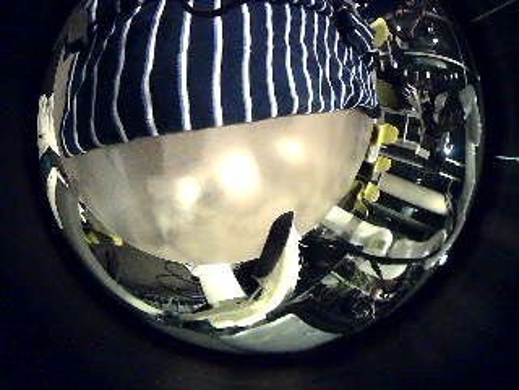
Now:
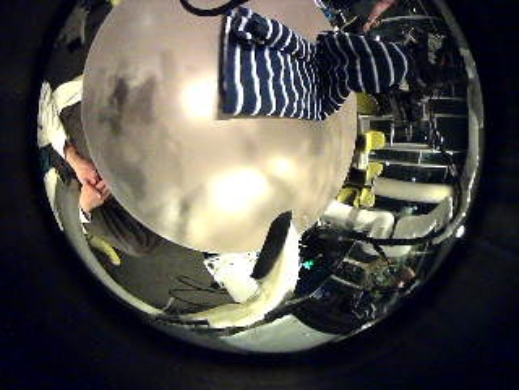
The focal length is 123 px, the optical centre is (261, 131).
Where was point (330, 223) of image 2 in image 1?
[329, 228]
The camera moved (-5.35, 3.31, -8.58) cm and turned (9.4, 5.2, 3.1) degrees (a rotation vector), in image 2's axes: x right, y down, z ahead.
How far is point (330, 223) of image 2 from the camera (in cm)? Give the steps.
Match in image 1: (329, 228)
Lens distortion: too large to triangulate
Depth ≈ 42.4 cm
